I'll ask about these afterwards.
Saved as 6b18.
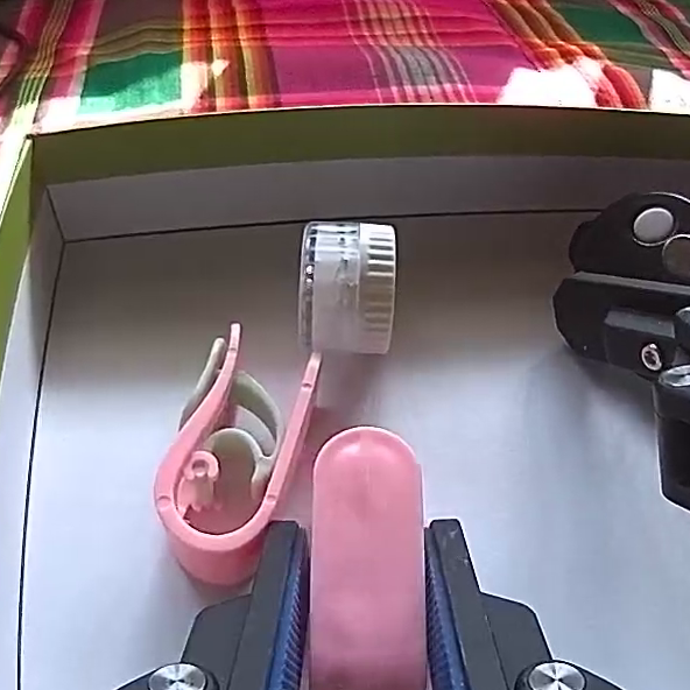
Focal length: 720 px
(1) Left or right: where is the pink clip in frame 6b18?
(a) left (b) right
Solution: a
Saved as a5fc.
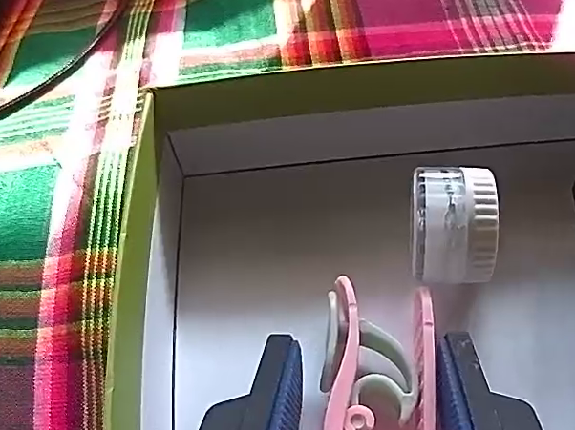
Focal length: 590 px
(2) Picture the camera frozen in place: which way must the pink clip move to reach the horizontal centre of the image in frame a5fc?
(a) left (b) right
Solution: a
